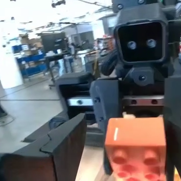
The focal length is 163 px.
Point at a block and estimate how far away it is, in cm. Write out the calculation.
Location: (135, 145)
Endpoints: (105, 148), (165, 148)
Size in the image = 165 - 105 = 60 px
True size ≈ 3.2 cm
Distance = focal length × true size / size in the image = 163 × 3.2 / 60 = 8.7 cm
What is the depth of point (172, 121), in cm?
9.2
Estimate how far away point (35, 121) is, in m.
2.76
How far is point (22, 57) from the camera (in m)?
5.35
